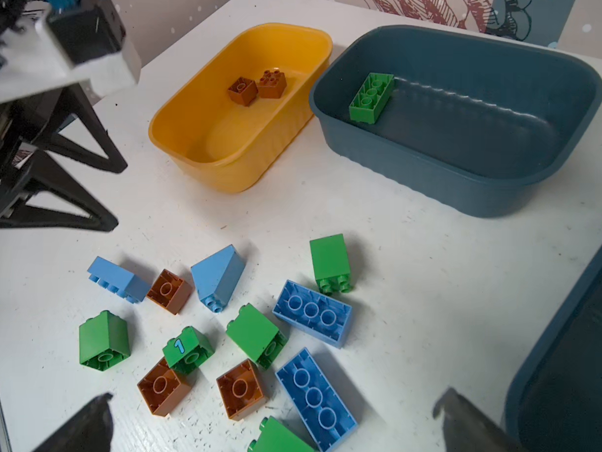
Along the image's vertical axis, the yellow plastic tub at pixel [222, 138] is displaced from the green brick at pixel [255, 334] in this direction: up.
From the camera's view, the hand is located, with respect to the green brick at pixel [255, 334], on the right.
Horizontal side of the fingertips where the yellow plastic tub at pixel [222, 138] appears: left
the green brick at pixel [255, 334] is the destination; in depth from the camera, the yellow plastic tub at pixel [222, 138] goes closer
